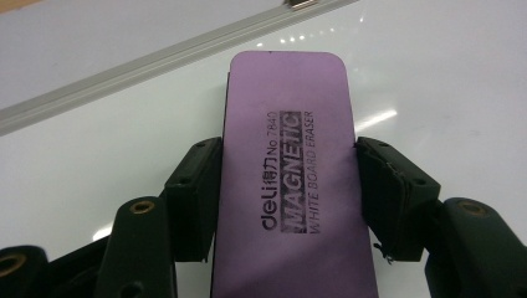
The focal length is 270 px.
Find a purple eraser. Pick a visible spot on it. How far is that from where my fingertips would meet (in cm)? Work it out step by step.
Where the fingertips would meet: pixel (286, 167), depth ≈ 11.4 cm
Purple eraser: pixel (293, 253), depth ≈ 7.7 cm
Ahead = object depth - fingertip depth = 7.7 - 11.4 = -3.7 cm
Right of the fingertips ≈ -0.1 cm
Down from the fingertips ≈ 2.3 cm
Distance = sqrt(ahead^2 + right^2 + down^2) = sqrt((-3.7)^2 + (-0.1)^2 + 2.3^2) = 4.4 cm
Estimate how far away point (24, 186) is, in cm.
13.6
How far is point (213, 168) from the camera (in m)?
0.080
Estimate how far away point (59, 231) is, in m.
0.125
